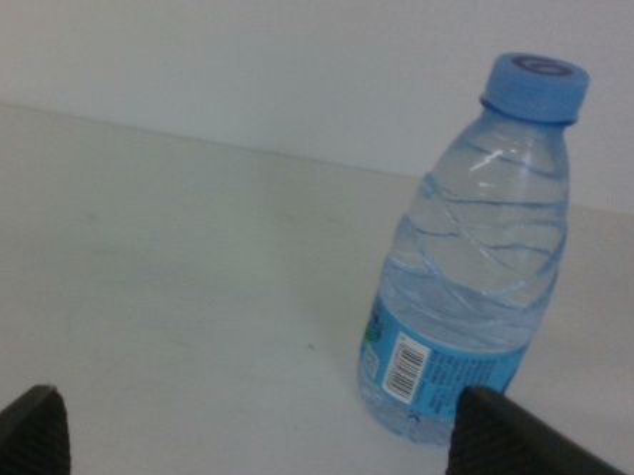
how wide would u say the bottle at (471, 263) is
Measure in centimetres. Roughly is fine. 6 cm
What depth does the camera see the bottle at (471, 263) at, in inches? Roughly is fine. 9 in
